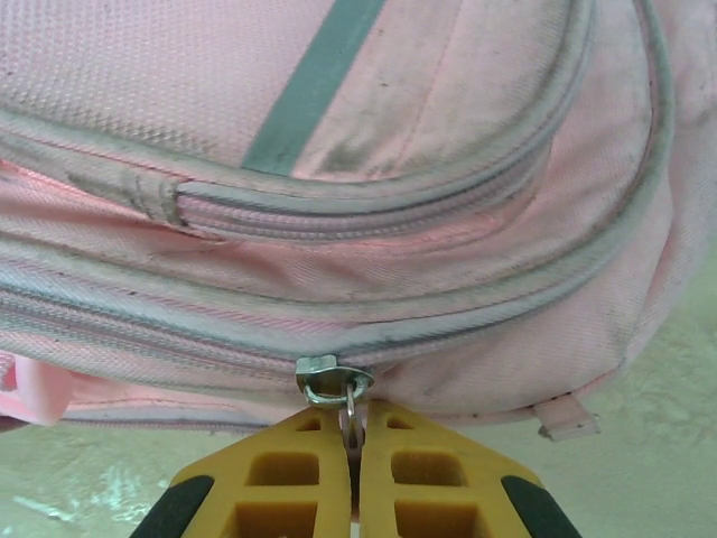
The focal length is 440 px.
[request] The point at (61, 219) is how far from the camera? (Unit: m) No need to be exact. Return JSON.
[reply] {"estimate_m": 0.08}
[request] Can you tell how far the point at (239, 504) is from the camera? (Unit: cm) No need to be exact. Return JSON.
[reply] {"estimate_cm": 6}
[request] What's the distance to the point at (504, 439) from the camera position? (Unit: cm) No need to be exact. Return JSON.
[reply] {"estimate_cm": 19}
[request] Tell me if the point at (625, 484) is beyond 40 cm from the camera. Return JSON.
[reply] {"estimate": false}
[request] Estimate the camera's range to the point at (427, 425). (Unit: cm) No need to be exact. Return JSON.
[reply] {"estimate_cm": 8}
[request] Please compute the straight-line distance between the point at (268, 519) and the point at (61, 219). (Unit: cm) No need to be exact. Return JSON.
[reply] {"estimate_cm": 6}
